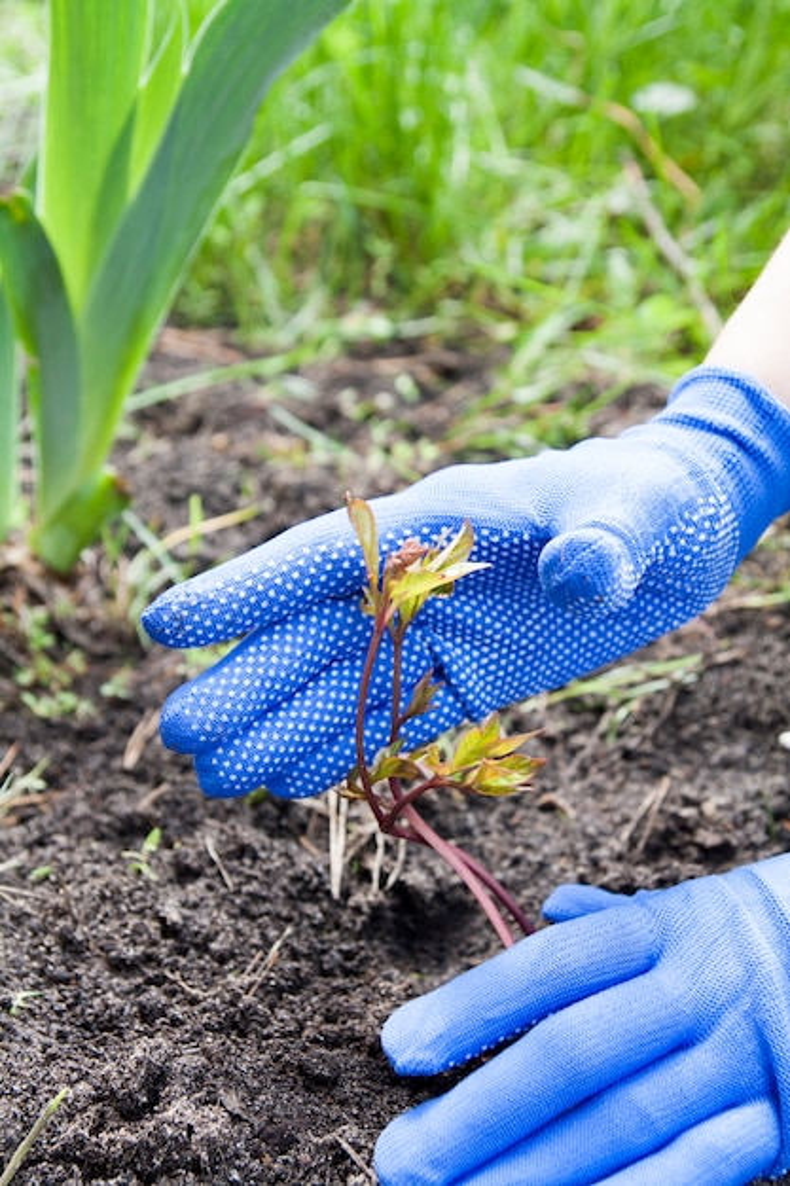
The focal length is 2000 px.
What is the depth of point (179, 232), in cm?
68.0
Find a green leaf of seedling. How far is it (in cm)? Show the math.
Pixel: (366, 537)
Edge pixels: (351, 495), (377, 588)
Span in pixels = sqrt((377 - 351)**2 + (588 - 495)**2) = 97 px
Real span ~ 2.6 cm
Depth = focal length * real span / span in pixels = 2000 * 2.6 / 97 = 53.6 cm
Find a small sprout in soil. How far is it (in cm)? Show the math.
Pixel: (429, 764)
Edge pixels: (360, 499), (508, 946)
Span in pixels = sqrt((508 - 360)**2 + (946 - 499)**2) = 471 px
Real span ~ 13.1 cm
Depth = focal length * real span / span in pixels = 2000 * 13.1 / 471 = 55.6 cm
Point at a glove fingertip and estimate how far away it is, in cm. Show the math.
Pixel: (588, 571)
Edge pixels: (538, 561), (639, 578)
Span in pixels = sqrt((639 - 538)**2 + (578 - 561)**2) = 102 px
Real span ~ 2.9 cm
Depth = focal length * real span / span in pixels = 2000 * 2.9 / 102 = 56.9 cm
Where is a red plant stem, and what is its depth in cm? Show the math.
Pixel: (408, 808)
Edge pixels: (374, 618), (502, 944)
Span in pixels = sqrt((502 - 374)**2 + (944 - 618)**2) = 350 px
Real span ~ 10.3 cm
Depth = focal length * real span / span in pixels = 2000 * 10.3 / 350 = 58.9 cm
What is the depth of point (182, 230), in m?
0.680
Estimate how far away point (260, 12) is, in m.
0.622
